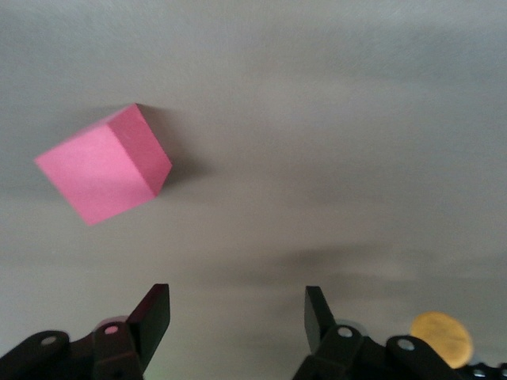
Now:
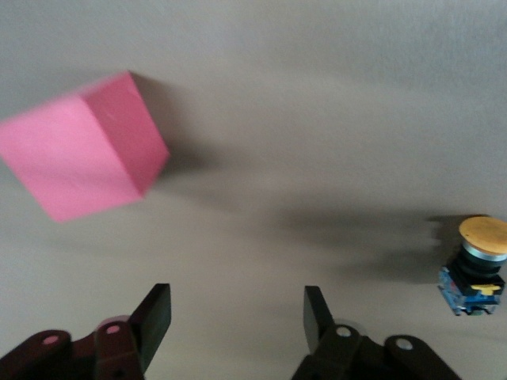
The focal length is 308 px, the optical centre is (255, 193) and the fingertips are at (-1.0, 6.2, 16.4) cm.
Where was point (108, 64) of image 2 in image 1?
[119, 100]
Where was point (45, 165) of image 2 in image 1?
[80, 179]
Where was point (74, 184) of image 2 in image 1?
[102, 192]
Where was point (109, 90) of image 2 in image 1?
[124, 118]
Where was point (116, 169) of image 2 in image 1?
[134, 177]
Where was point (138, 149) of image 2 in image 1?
[149, 161]
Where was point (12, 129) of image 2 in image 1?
[55, 154]
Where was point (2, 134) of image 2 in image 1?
[48, 159]
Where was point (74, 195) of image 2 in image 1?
[103, 200]
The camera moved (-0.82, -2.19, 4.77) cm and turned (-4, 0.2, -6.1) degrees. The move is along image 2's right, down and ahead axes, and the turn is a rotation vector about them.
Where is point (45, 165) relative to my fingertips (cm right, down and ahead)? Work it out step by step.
In image 1: (80, 179)
Lens distortion: small
Without the rotation = (80, 179) rotated by (4, -0.2, 6.1) degrees = (81, 139)
Parallax in x = 81 − 45 = 36 px
Pixels from centre = 81 − 255 = -174 px
Depth = (focal length × move right − pixels from centre × move ahead) ÷ parallax = (308 × (-0.82) − (-174) × 4.77) ÷ 36 = (-252.56 − (-829.98)) ÷ 36 = 577.42 ÷ 36 = 16.0 cm
Right of the camera ≈ -11.1 cm
Down from the camera ≈ -1.4 cm
From the fingertips = (right, down, depth) − fingertips = (-11.1, -1.4, 16.0) − (-1.0, 6.2, 16.4) = (-10.1, -7.6, -0.4) cm
Would closing now pinch that exact spot? no
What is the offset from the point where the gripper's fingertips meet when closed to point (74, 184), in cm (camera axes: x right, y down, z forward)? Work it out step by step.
In image 1: (102, 192)
Lens distortion: small
Without the rotation = (102, 192) rotated by (4, -0.2, 6.1) degrees = (102, 154)
Parallax in y = 154 − 184 = -30 px
Pixels from centre = 154 − 193 = -39 px
Depth = (focal length × move down − pixels from centre × move ahead) ÷ parallax = (308 × (-2.19) − (-39) × 4.77) ÷ (-30) = (-674.52 − (-186.03)) ÷ (-30) = -488.49 ÷ (-30) = 16.3 cm
Right of the camera = (x − centre x) × depth ÷ focal length = (74 − 255) × 16.3 ÷ 308 = -9.6 cm
Down from the camera = (y − centre y) × depth ÷ focal length = (184 − 193) × 16.3 ÷ 308 = -0.5 cm
From the fingertips = (right, down, depth) − fingertips = (-9.6, -0.5, 16.3) − (-1.0, 6.2, 16.4) = (-8.6, -6.7, -0.1) cm
Would closing now pinch that exact spot? no
